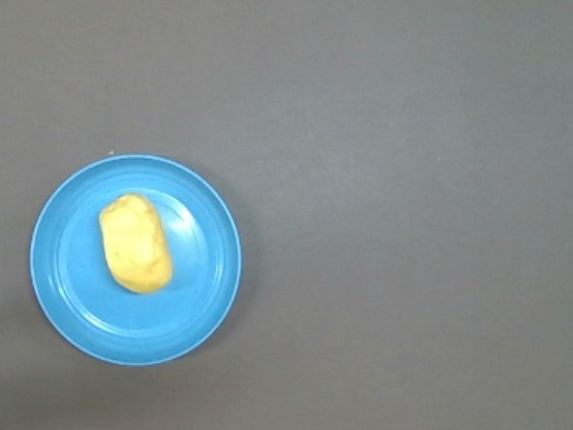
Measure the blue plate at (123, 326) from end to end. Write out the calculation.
True span ≈ 19.7 cm
Edge pixels: (30, 260), (239, 260)
Span in the image = 239 - 30 = 209 px
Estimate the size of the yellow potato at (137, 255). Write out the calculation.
True span ≈ 9.1 cm
Edge pixels: (123, 196), (147, 293)
Span in the image = √((147 - 123)² + (293 - 196)²) = 100 px
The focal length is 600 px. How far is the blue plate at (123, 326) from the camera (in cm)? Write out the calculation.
Distance = focal length · true span / span in the image = 600 · 19.7 / 209 = 56.6 cm
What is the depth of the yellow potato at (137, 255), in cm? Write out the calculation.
Distance = focal length · true span / span in the image = 600 · 9.1 / 100 = 54.6 cm
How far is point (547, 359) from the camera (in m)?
0.582
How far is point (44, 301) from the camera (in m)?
0.568
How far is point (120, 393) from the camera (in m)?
0.591
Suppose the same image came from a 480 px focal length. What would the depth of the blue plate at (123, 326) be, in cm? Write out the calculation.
Distance = focal length · true span / span in the image = 480 · 19.7 / 209 = 45.2 cm
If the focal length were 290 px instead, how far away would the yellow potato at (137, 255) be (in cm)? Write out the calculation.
Distance = focal length · true span / span in the image = 290 · 9.1 / 100 = 26.4 cm
